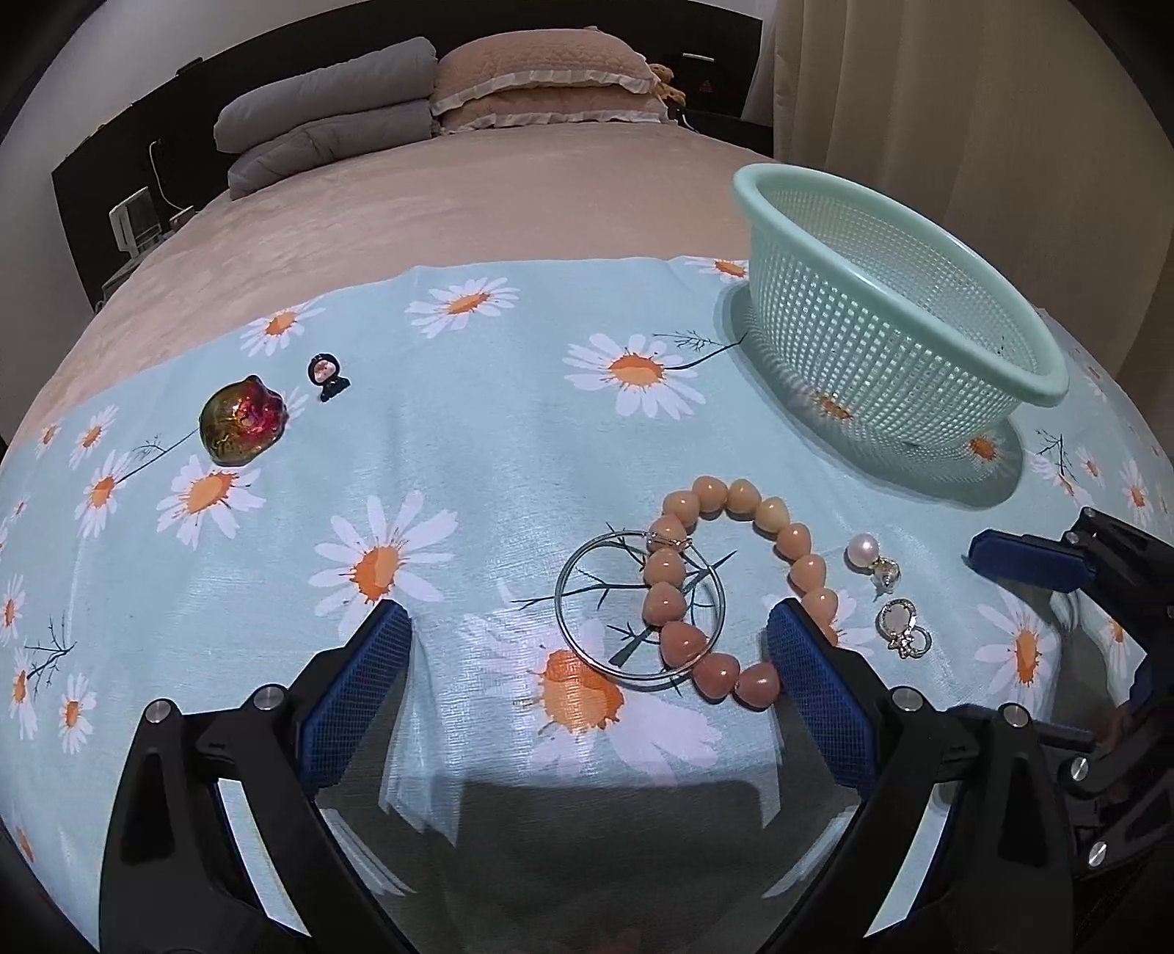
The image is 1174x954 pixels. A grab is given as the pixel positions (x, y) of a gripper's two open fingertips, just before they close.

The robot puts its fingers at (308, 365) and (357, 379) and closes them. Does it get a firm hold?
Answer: Yes

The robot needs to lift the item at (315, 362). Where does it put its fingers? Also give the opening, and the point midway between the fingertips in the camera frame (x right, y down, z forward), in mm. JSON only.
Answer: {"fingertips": [[298, 390], [354, 362]], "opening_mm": 30, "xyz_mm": [-119, -47, 181]}

